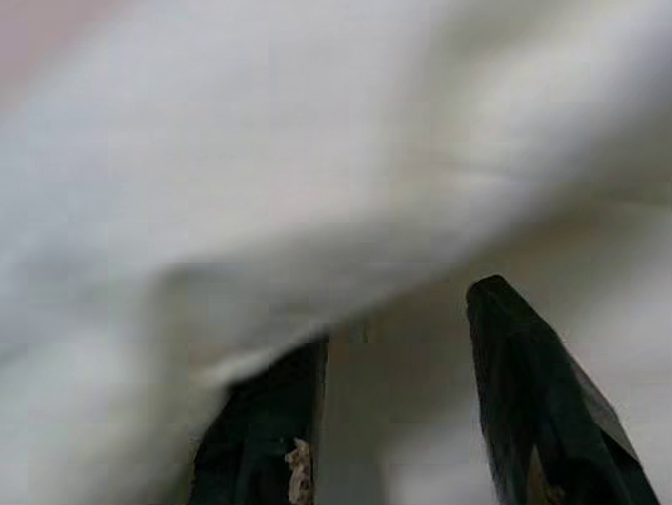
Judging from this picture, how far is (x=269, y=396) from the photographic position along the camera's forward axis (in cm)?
6.9

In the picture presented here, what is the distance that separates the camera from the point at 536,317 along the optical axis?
8.3 centimetres

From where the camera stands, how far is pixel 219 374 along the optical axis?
0.068m

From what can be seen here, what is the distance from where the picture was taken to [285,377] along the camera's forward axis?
0.070 metres

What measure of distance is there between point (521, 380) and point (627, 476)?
0.018 meters

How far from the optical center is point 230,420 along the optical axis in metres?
0.068

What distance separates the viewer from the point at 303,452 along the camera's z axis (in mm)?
67

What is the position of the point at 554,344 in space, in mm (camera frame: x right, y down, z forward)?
(33, 14, 75)

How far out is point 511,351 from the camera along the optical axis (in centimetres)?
7.6

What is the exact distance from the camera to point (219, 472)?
0.208 ft

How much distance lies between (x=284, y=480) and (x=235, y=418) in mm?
10

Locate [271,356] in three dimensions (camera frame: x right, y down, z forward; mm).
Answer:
(-9, 14, 69)

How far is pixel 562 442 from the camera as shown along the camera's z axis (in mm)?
66

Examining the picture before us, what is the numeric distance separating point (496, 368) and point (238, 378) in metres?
0.041

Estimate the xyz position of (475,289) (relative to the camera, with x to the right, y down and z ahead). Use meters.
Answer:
(0.025, 0.007, 0.093)
